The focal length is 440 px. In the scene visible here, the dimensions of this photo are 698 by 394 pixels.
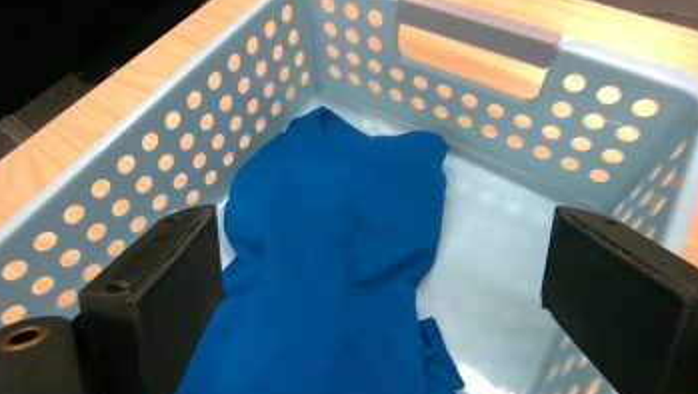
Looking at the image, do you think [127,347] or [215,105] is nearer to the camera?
[127,347]

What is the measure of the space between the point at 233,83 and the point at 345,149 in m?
0.070

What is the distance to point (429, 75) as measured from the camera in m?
0.239

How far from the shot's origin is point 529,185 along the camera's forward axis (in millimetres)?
246

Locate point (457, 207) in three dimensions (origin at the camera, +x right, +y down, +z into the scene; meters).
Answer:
(0.060, 0.006, 0.244)

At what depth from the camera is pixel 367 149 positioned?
245 mm

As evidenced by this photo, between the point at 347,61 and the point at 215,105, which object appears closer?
the point at 215,105

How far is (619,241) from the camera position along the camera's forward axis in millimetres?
80

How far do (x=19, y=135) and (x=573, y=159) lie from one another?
1.365 metres

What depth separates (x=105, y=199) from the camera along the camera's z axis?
7.48 inches

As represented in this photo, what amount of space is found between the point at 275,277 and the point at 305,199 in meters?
0.046

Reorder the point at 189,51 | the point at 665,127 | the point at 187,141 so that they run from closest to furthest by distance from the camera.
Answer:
1. the point at 665,127
2. the point at 187,141
3. the point at 189,51

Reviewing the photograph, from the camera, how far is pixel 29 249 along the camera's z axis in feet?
0.556

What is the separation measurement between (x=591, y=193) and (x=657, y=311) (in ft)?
0.599

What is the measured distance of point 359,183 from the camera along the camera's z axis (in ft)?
0.735

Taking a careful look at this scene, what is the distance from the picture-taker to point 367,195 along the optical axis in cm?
22.1

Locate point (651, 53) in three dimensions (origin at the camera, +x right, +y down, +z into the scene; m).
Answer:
(0.204, -0.097, 0.296)
